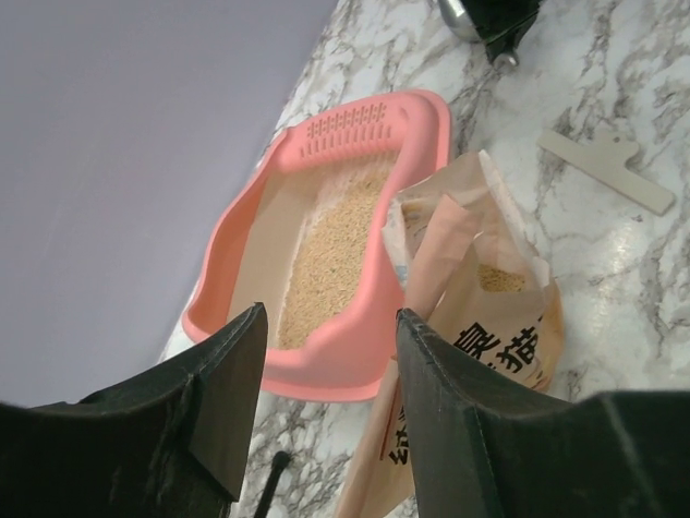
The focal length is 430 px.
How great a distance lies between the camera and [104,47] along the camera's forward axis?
1.896 ft

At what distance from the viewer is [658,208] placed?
0.378m

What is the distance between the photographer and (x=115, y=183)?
0.627 metres

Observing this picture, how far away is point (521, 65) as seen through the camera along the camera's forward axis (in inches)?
20.75

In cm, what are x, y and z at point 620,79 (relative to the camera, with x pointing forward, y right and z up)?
(44.8, 29.3, 19.1)

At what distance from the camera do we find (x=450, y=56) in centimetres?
60.1

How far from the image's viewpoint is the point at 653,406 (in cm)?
3.3

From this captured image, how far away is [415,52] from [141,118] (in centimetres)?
42.2

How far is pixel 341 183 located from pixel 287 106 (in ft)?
0.857

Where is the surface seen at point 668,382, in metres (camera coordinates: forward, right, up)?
(0.335, 0.260, -0.099)

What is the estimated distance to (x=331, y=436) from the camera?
489 mm

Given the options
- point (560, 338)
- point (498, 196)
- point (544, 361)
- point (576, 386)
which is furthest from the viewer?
point (576, 386)

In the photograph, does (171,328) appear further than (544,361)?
Yes

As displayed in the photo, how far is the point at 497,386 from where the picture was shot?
8.0cm

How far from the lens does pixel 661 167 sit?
39.5 centimetres

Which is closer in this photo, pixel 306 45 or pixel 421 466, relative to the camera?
pixel 421 466

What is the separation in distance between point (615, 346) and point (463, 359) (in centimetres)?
34.2

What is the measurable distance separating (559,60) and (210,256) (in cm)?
47.1

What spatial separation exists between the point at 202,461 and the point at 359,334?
269 mm

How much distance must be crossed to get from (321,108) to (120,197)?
0.350 m

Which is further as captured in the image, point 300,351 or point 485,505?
point 300,351

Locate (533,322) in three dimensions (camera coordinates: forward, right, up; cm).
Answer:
(23.8, 10.6, -3.6)

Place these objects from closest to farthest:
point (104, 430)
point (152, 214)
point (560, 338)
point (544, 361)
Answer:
1. point (104, 430)
2. point (544, 361)
3. point (560, 338)
4. point (152, 214)
